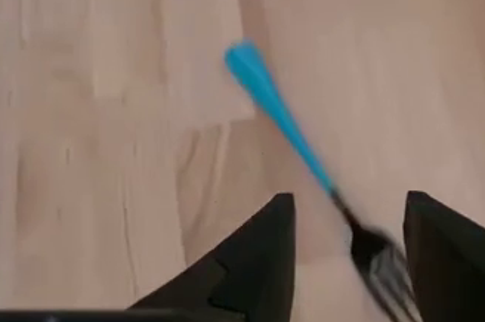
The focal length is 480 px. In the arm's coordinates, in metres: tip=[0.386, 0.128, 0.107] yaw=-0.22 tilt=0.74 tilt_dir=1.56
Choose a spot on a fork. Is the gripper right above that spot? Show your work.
Fork: at (377, 256)
Going straight down, the gripper lands at: (381, 258)
Offset right in the image ≈ -0.001 m
Offset up in the image ≈ 0.001 m
Image right, in the arm's axes = (cos(yaw), sin(yaw)) = (cos(-0.22), sin(-0.22)) = (0.976, -0.218)
Image up, in the arm's axes = (-sin(yaw), cos(yaw)) = (0.218, 0.976)
Move = offset right · image right + offset up · image up = -0.001 · (0.976, -0.218) + 0.001 · (0.218, 0.976) = (-0.001, 0.001) m
Goal = tip + move = (0.386, 0.128) + (-0.001, 0.001) = (0.385, 0.129) m
Distance to move = √((-0.001)² + 0.001²) = 0.001 m
Lined up (within 0.02 m)? 0.001 < 0.02, so yes
